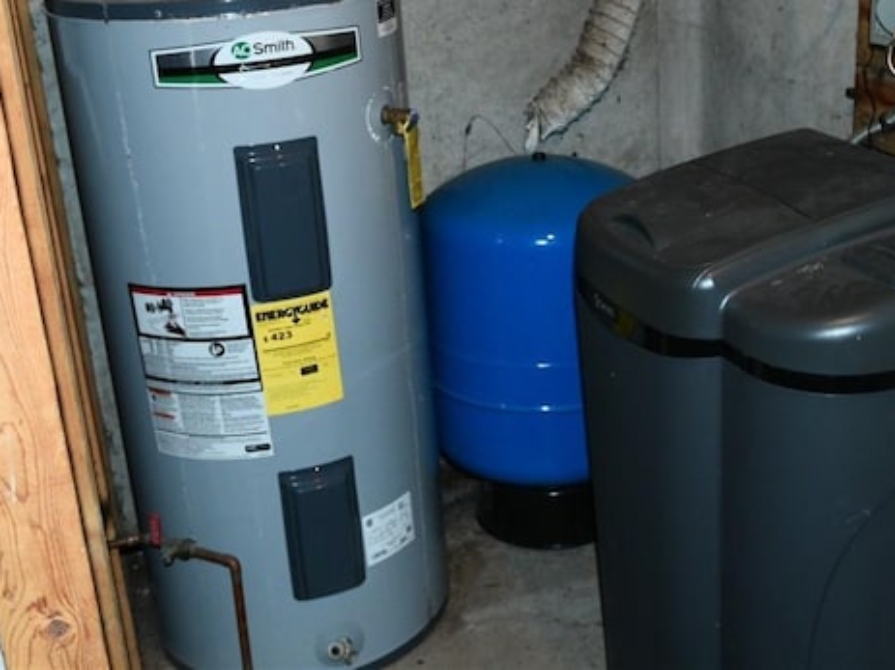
At its longest, the blue expansion tank measures roughly 0.68 meters.
The maximum extent of the water heater nameplate located at 256,60 is roughly 0.31 meters.
The 3D distance between the blue expansion tank located at 511,338 and the water heater nameplate located at 256,60 comes to 0.76 meters.
Checking the blue expansion tank against the water softener lid located at 739,223, the farther from the camera turns out to be the blue expansion tank.
